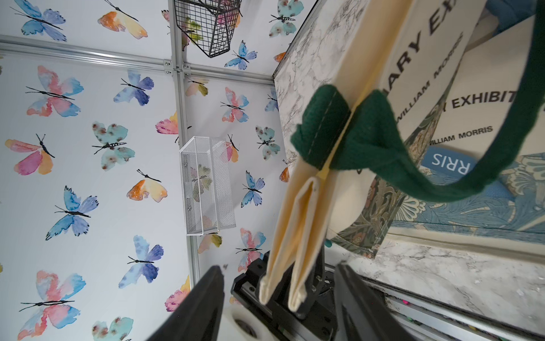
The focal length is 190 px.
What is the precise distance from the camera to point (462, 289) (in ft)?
1.03

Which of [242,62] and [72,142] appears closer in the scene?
[72,142]

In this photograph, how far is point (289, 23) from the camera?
645mm

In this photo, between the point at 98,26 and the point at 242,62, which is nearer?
the point at 98,26

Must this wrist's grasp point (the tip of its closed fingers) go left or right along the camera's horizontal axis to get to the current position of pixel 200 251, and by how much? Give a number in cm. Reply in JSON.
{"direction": "left", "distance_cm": 25.7}

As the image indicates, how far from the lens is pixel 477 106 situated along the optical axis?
27.2 cm

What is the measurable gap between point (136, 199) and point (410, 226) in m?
0.76

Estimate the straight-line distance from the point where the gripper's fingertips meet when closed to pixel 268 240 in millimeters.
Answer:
715

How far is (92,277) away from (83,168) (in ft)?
0.99

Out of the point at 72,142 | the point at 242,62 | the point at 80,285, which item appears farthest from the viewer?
the point at 242,62

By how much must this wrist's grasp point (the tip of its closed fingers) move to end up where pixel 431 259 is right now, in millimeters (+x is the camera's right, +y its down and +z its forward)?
(290, 105, 256)

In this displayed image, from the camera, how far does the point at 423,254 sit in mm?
361

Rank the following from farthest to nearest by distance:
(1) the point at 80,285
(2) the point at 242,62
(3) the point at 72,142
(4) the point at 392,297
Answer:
(2) the point at 242,62, (3) the point at 72,142, (1) the point at 80,285, (4) the point at 392,297

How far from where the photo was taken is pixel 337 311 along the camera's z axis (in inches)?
3.56

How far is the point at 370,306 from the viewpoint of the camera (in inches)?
2.62

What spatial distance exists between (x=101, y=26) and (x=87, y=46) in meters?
0.10

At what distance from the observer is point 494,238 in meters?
0.27

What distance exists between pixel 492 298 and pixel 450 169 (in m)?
0.19

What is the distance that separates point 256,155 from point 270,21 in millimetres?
448

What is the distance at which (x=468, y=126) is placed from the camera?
28.3 cm

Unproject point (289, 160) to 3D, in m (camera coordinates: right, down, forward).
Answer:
(0.063, -0.033, 0.775)

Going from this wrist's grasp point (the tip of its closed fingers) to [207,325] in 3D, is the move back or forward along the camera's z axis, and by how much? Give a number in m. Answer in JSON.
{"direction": "back", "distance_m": 0.018}

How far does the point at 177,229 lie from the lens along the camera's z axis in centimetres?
65.4

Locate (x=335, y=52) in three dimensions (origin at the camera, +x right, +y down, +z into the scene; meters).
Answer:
(0.168, -0.295, 0.518)

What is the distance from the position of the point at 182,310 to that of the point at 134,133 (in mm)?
755

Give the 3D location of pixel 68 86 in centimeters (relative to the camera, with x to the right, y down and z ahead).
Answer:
(-64.4, -24.1, 59.6)
